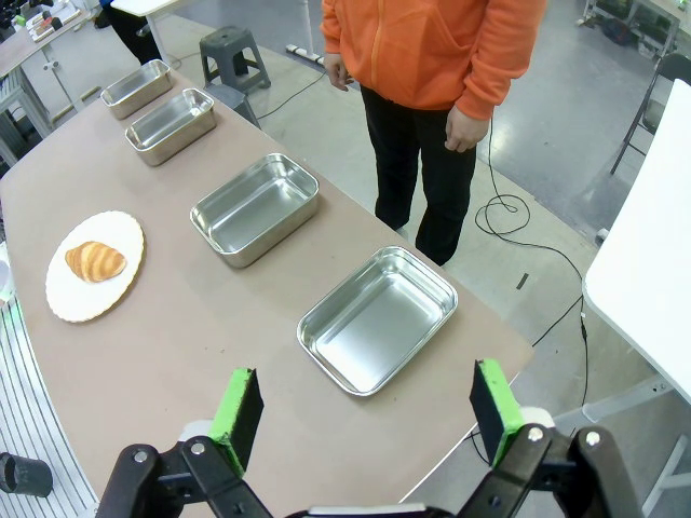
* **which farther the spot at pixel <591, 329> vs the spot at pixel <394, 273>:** the spot at pixel <591, 329>
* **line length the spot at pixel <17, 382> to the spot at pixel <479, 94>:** 117 centimetres
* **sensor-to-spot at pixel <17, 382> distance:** 63 centimetres
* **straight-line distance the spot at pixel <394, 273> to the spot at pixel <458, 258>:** 112 centimetres
